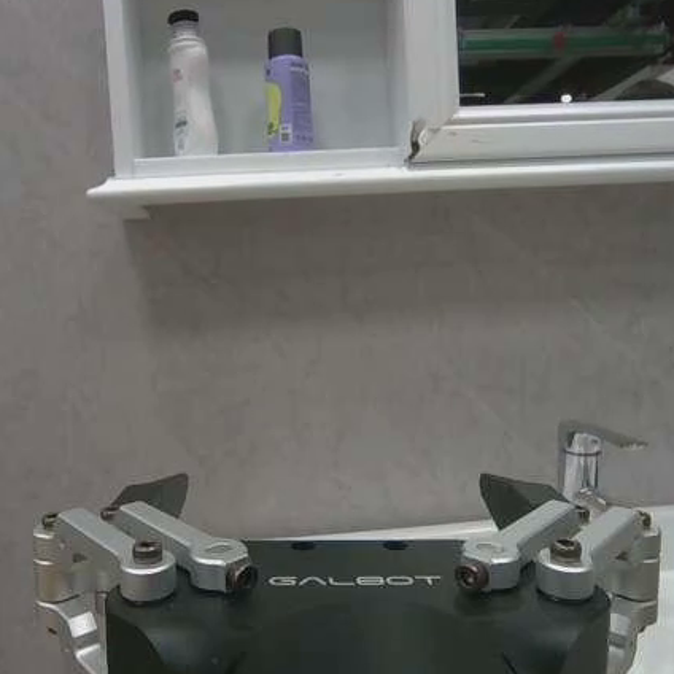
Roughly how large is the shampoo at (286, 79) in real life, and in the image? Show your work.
Actual span ~ 12.0 cm
Opposite edges: (283, 27), (291, 151)
Apparent span = sqrt((291 - 283)**2 + (151 - 27)**2) = 124 px
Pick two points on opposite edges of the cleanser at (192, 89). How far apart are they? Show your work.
Actual span ~ 14.3 cm
Opposite edges: (187, 8), (196, 154)
Apparent span = sqrt((196 - 187)**2 + (154 - 8)**2) = 146 px
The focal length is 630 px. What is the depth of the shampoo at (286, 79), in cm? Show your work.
Distance from the camera = focal length * actual span / apparent span = 630 * 12.0 / 124 = 61.0 cm
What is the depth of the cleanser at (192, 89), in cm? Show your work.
Distance from the camera = focal length * actual span / apparent span = 630 * 14.3 / 146 = 61.7 cm
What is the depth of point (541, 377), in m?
0.719
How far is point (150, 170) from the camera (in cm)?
58.7
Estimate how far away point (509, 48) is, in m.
0.620
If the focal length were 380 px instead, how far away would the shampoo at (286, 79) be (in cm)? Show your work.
Distance from the camera = focal length * actual span / apparent span = 380 * 12.0 / 124 = 36.8 cm
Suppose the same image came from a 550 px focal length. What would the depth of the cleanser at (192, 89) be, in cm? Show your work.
Distance from the camera = focal length * actual span / apparent span = 550 * 14.3 / 146 = 53.9 cm
